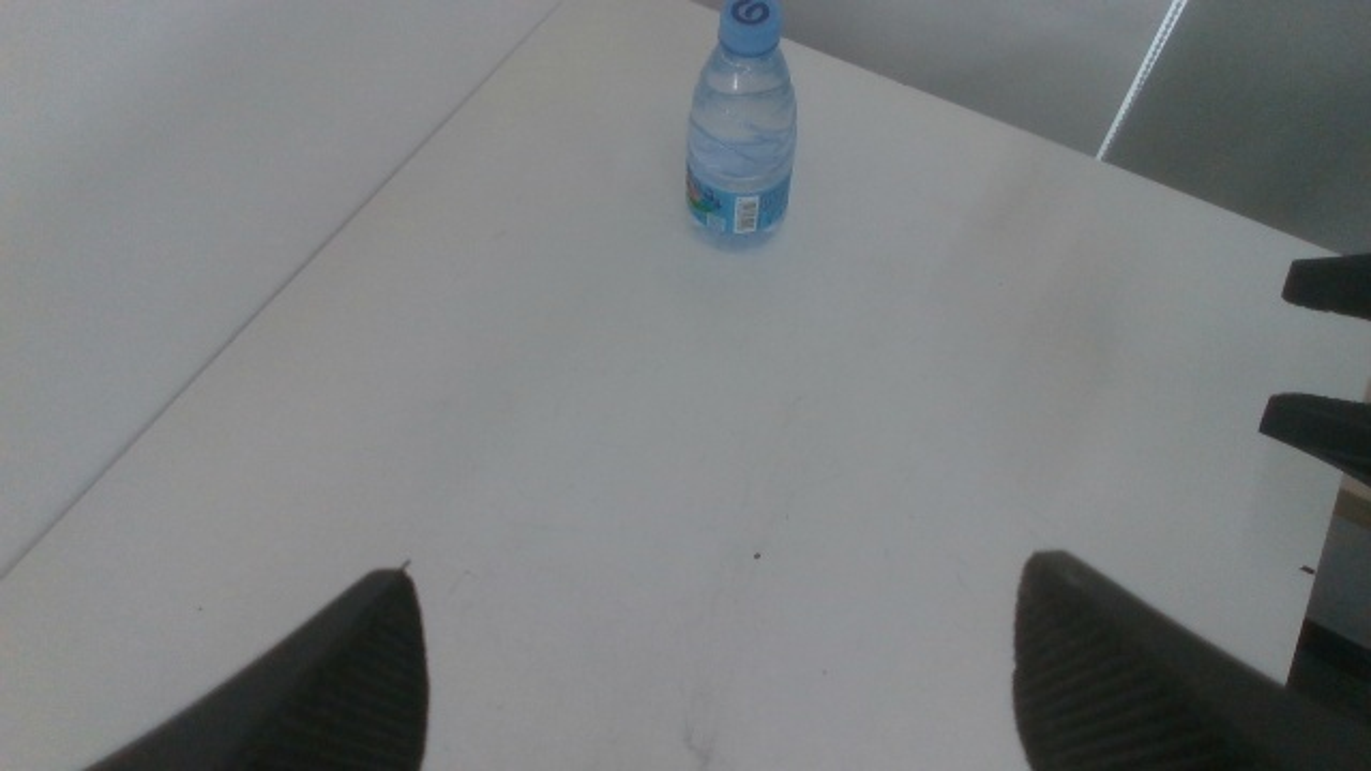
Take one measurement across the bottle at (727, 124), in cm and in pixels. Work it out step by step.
Physical span ≈ 5.9 cm
Edge pixels: (690, 124), (795, 124)
Span in pixels = 795 - 690 = 105 px
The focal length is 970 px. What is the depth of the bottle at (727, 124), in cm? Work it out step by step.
Depth = focal length · physical span / span in pixels = 970 · 5.9 / 105 = 54.5 cm
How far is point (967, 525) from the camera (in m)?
0.526
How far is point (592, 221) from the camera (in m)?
0.643
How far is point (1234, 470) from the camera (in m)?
0.543
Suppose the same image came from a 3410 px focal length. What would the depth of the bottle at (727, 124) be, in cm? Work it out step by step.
Depth = focal length · physical span / span in pixels = 3410 · 5.9 / 105 = 191.6 cm
